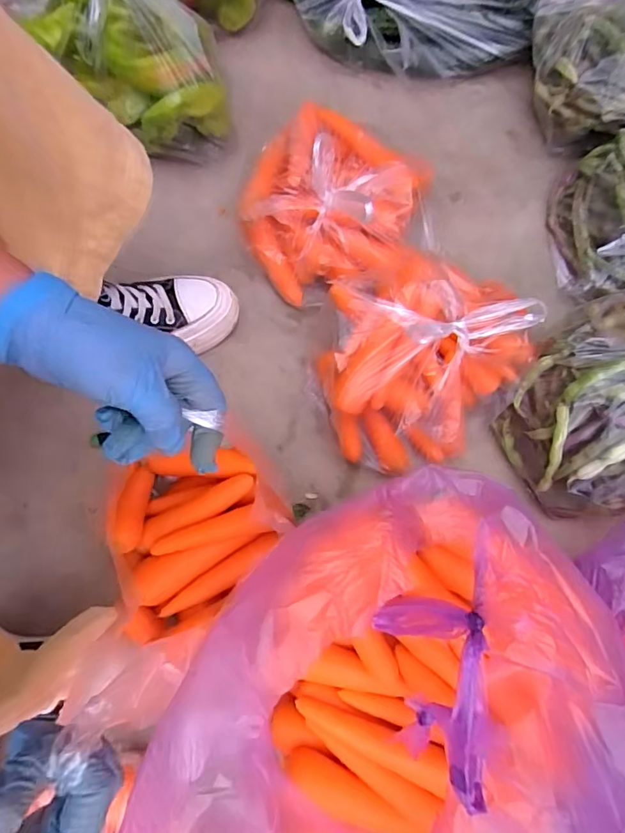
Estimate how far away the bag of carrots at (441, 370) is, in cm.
55.8
